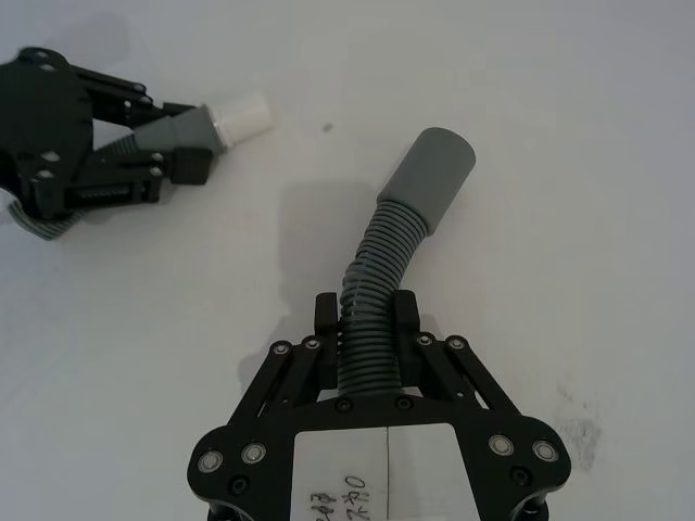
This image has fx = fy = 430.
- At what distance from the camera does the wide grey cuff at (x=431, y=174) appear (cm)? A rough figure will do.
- 17 centimetres or so.
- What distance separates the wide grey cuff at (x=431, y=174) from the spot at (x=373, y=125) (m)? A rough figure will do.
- Best guess: 0.05 metres.
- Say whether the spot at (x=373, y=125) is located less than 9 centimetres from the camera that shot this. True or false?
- false
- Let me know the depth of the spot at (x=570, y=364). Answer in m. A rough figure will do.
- Roughly 0.15 metres from the viewpoint.
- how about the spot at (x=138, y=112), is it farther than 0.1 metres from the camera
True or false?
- true
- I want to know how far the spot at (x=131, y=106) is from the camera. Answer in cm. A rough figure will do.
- 19 centimetres from the camera.
